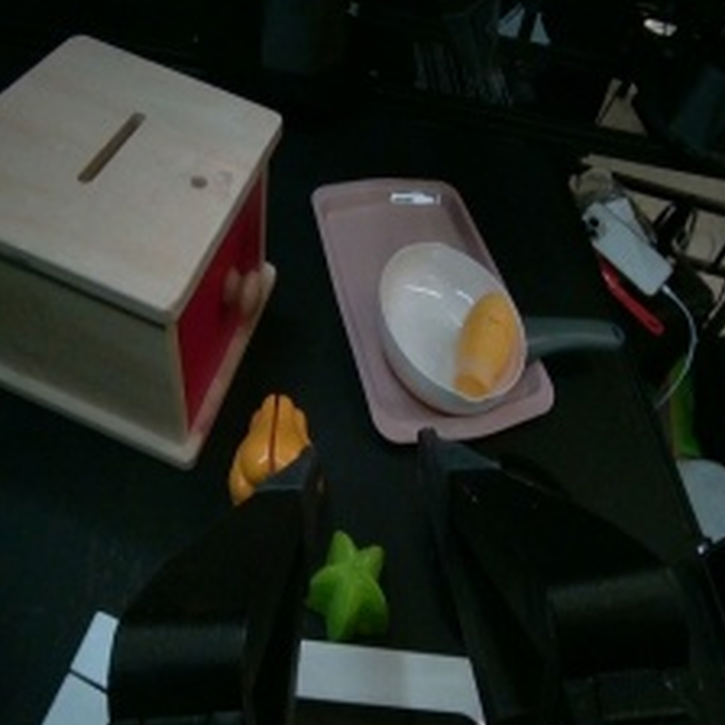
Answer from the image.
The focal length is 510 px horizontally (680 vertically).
is there a wooden box here
Return a boolean. Answer: true
Roughly how much farther back than the point at (11,477) is the point at (538,454)? Use m. No need to be exact. Answer: approximately 0.08 m
What's the range from the camera to the point at (574,360)? Use m. No need to be exact. Answer: approximately 0.41 m
